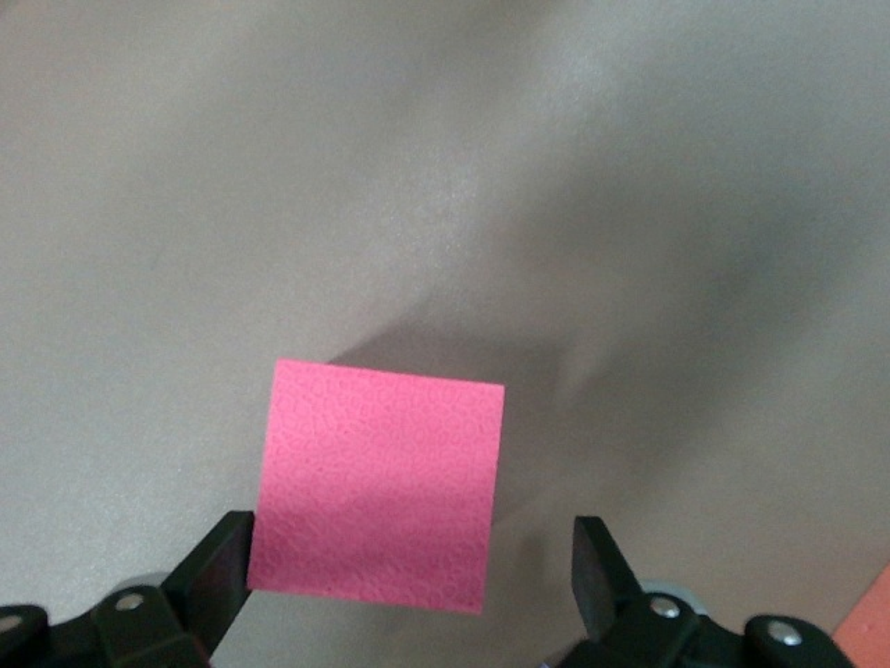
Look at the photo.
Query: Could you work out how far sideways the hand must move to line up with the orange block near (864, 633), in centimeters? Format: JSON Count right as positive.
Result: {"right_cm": 16}
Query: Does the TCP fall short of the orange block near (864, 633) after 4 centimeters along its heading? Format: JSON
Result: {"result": false}
